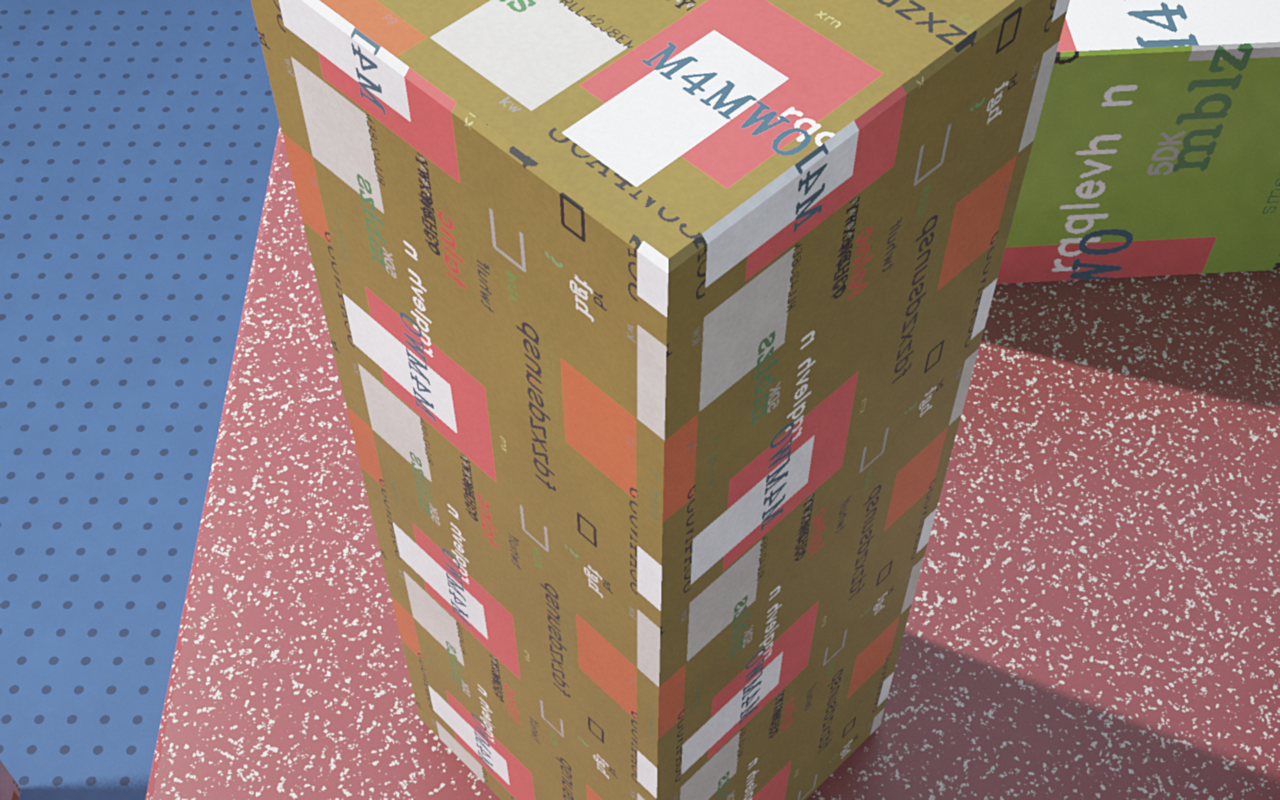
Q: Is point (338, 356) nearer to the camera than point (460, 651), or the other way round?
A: point (338, 356)
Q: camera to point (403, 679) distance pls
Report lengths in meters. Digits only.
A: 0.345
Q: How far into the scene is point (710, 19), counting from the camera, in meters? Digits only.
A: 0.178
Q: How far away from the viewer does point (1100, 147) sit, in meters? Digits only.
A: 0.375
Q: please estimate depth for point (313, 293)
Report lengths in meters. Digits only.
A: 0.410
